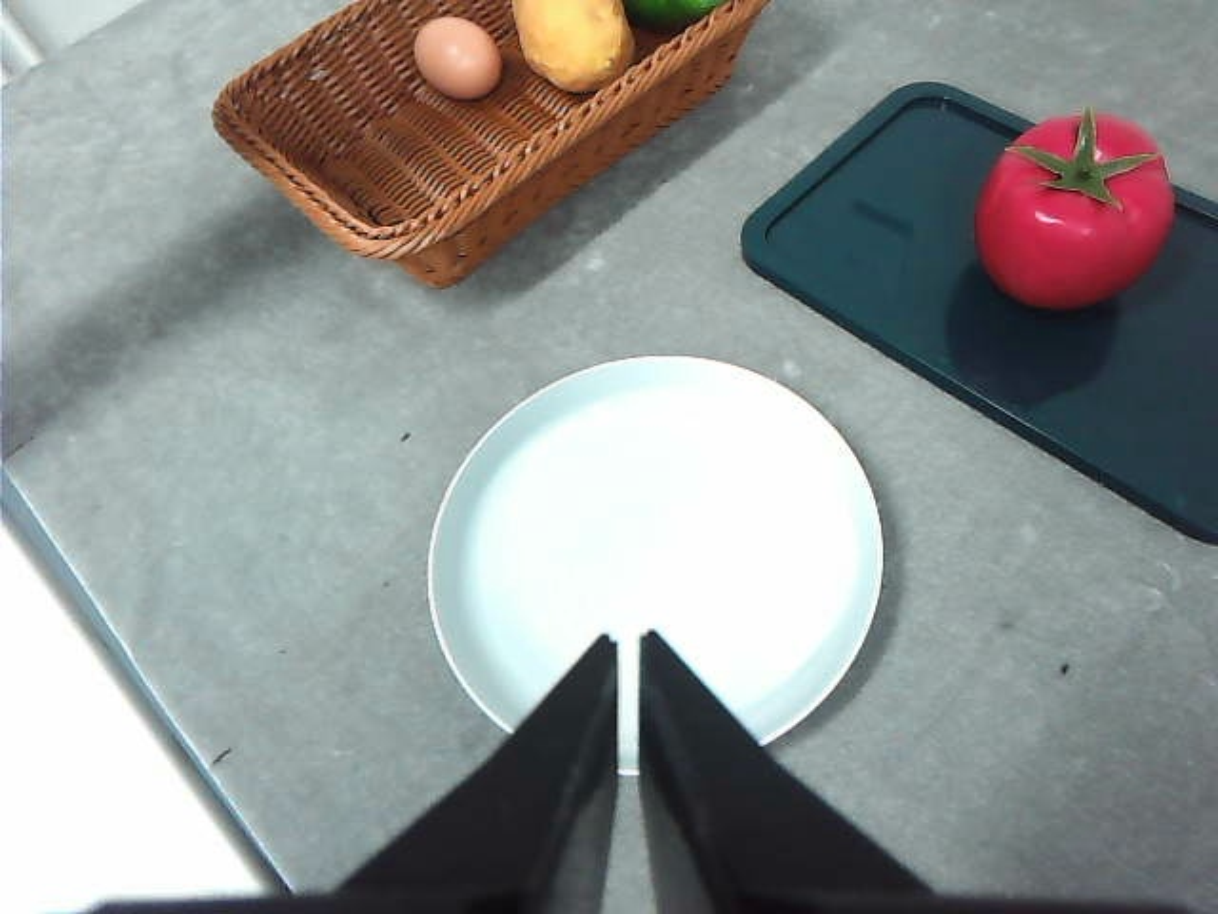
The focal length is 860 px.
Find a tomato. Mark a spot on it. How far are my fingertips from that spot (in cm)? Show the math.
Where the fingertips would meet: pixel (630, 660), depth ≈ 12.3 cm
Tomato: pixel (1076, 204), depth ≈ 34.6 cm
Forward = object depth - fingertip depth = 34.6 - 12.3 = 22.3 cm
Right of the fingertips ≈ 18.1 cm
Down from the fingertips ≈ -13.0 cm
Straight-line distance = √(forward² + right² + down²) = √(22.3² + 18.1² + (-13.0)²) = 31.5 cm
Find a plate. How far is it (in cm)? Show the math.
Pixel: (674, 496)
Opposite edges: (433, 610), (876, 509)
Apparent size = √((876 - 433)² + (610 - 509)²) = 454 px
Physical size ≈ 18.4 cm
Depth = focal length × physical size / apparent size = 860 × 18.4 / 454 = 34.9 cm
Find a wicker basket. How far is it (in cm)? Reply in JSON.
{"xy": [421, 179], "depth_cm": 50.6}
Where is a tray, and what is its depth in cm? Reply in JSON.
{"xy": [1110, 385], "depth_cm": 37.1}
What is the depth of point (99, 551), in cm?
41.3
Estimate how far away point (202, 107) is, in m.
0.59
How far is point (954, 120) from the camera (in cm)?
46.8
